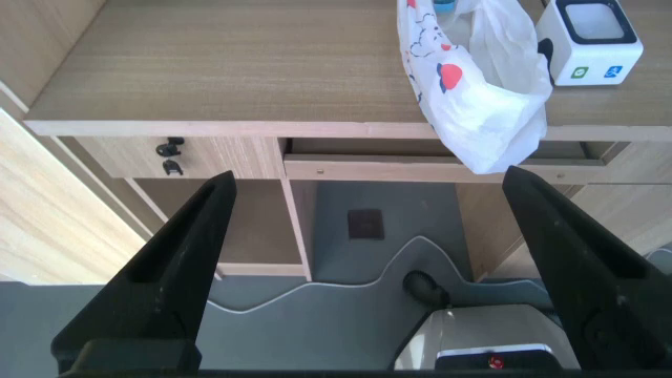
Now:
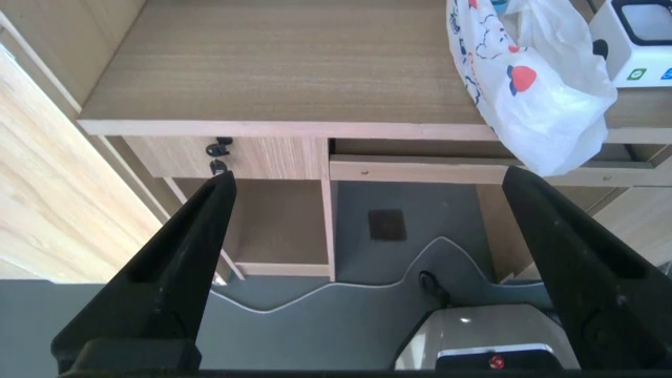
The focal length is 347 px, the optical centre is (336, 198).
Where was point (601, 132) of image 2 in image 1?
[538, 130]
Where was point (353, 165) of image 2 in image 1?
[307, 164]
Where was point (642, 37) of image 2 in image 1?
[584, 36]
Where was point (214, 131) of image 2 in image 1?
[164, 131]
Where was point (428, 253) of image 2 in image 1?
[406, 252]
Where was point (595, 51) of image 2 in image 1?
[539, 50]
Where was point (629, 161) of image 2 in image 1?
[583, 158]
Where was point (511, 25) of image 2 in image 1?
[466, 24]
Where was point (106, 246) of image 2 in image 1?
[75, 247]
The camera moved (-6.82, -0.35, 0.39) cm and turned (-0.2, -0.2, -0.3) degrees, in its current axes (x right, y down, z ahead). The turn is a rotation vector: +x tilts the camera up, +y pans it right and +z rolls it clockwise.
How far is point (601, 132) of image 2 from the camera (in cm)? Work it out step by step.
Same point in image 1: (538, 130)
Lens distortion: small
Corrected for the turn = (538, 130) rotated by (0.2, 0.2, 0.3) degrees = (540, 130)
Parallax in x = 540 − 601 = -61 px
Pixels from centre = 540 − 336 = 204 px
Depth = (focal length × move right − pixels from centre × move ahead) ÷ parallax = (347 × (-6.82) − 204 × 0.39) ÷ (-61) = (-2366.54 − 79.56) ÷ (-61) = -2446.1 ÷ (-61) = 40.1 cm
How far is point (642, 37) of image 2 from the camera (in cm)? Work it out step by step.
Same point in image 1: (584, 36)
Lens distortion: small
Corrected for the turn = (584, 36) rotated by (0.2, 0.2, 0.3) degrees = (587, 35)
Parallax in x = 587 − 642 = -55 px
Pixels from centre = 587 − 336 = 251 px
Depth = (focal length × move right − pixels from centre × move ahead) ÷ parallax = (347 × (-6.82) − 251 × 0.39) ÷ (-55) = (-2366.54 − 97.89) ÷ (-55) = -2464.43 ÷ (-55) = 44.8 cm
